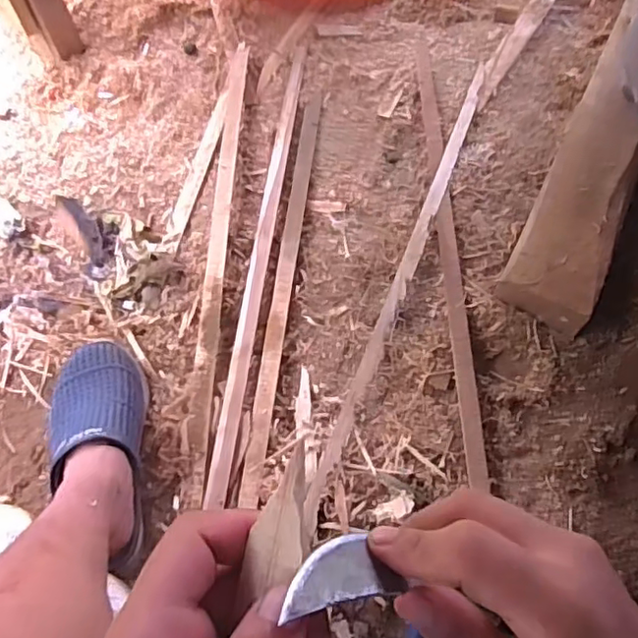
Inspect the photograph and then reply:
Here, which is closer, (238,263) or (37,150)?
(238,263)

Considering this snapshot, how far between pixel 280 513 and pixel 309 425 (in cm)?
53.7

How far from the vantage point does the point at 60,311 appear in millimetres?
833

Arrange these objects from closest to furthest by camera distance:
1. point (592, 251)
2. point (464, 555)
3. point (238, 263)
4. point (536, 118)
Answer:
point (464, 555)
point (592, 251)
point (238, 263)
point (536, 118)

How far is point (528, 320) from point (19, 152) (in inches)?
31.50

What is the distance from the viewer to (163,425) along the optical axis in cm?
74.0

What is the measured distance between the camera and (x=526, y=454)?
2.300ft

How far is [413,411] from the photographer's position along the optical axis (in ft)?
2.425

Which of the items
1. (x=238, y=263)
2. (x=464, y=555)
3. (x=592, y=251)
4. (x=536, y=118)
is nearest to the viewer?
(x=464, y=555)

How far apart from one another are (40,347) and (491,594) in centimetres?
73.3

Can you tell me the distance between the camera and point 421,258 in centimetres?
82.6

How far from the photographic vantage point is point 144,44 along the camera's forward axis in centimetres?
102.0

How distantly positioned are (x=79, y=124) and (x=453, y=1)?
68.2 centimetres

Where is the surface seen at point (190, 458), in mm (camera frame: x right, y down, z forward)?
(-144, 161, 715)

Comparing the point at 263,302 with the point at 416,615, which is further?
the point at 263,302

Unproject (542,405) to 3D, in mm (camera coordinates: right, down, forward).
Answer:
(279, 108, 725)

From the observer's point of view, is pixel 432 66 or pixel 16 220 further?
pixel 432 66

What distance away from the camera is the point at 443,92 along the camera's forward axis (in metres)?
0.962

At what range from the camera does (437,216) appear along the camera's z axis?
2.774 feet

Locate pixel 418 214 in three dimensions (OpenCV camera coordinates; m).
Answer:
(0.145, -0.150, 0.859)

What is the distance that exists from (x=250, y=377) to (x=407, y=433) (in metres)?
0.207

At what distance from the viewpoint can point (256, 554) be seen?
0.691ft

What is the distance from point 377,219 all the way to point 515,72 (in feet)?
1.256
